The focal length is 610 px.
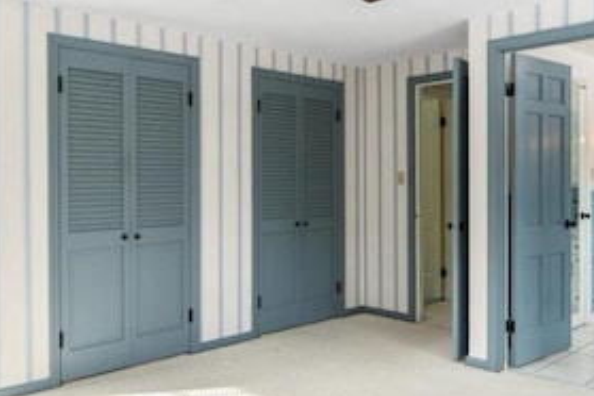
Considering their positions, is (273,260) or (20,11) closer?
(20,11)

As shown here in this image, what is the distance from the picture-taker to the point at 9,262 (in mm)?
3699

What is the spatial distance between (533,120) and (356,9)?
1.45 meters

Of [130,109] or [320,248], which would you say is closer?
[130,109]

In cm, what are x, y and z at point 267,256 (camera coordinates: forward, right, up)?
(509, -23, -47)

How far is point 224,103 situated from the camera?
186 inches

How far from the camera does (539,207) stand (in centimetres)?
413

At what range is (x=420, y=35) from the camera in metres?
4.38

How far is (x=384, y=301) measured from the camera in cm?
561

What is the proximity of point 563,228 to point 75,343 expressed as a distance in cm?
341

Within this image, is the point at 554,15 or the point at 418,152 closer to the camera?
the point at 554,15

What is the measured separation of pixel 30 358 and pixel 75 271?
558 millimetres

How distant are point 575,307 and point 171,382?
3.37 meters

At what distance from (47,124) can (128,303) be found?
4.23 ft

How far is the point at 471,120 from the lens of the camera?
4.04 meters

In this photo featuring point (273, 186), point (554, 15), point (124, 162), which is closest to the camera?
point (554, 15)

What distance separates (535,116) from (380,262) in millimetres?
2102

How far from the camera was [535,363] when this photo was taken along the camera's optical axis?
4.16m

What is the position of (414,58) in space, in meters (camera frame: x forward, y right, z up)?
(5.26, 1.04, 1.24)

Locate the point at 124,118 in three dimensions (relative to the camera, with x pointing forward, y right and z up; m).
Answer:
(4.16, -1.15, 0.55)

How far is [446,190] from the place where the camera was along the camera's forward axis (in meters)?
6.36

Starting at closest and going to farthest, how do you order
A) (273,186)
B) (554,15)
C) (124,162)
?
(554,15), (124,162), (273,186)

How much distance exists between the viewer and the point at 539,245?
414 cm
